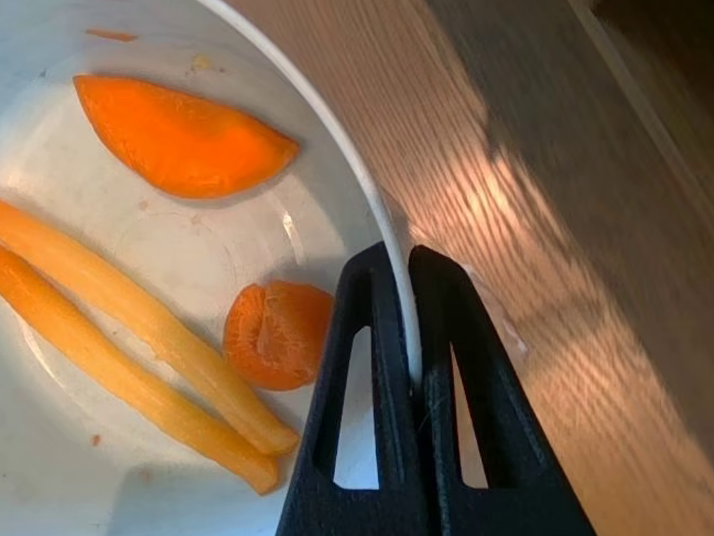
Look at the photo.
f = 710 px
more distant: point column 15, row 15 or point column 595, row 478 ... point column 595, row 478
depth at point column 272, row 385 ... 144 mm
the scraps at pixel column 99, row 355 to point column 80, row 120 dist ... 49 mm
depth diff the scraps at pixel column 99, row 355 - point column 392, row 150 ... -397 mm
